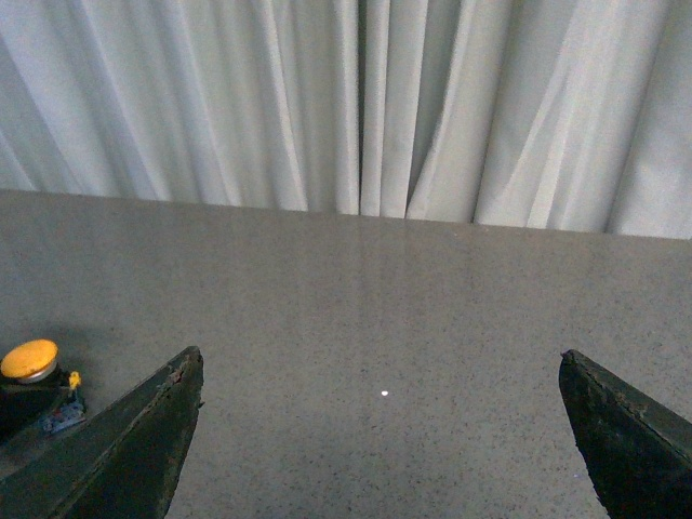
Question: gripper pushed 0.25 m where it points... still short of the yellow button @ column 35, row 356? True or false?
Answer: False

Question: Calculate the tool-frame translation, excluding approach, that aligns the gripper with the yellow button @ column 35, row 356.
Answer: 0.254 m to the left and 0.161 m down

